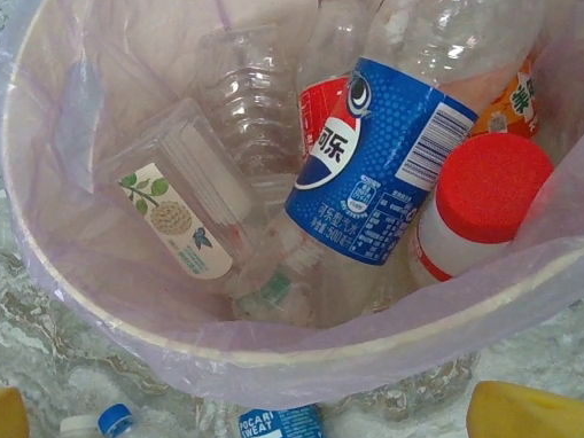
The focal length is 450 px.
If the camera panned right, would the blue cap at 116,420's distance from the centre of the view grow?
[1] no
[2] yes
Answer:
[2] yes
If a point cloud filter discards everything nearer than a cutoff distance, which of the white cap at 83,421 or the red-capped bottle at 335,47 could survive while the other is cut?
[1] the red-capped bottle
[2] the white cap
Answer:
[2] the white cap
Numbering the items starting from the image's left edge, which gets number 1, the red-capped bottle at 335,47 or the white cap at 83,421?
[1] the red-capped bottle
[2] the white cap
Answer:
[2] the white cap
In the camera image, which way does the gripper travel when it goes straight from the blue cap at 116,420 over to the red-capped bottle at 335,47: right or left?
[1] left
[2] right
Answer:
[2] right
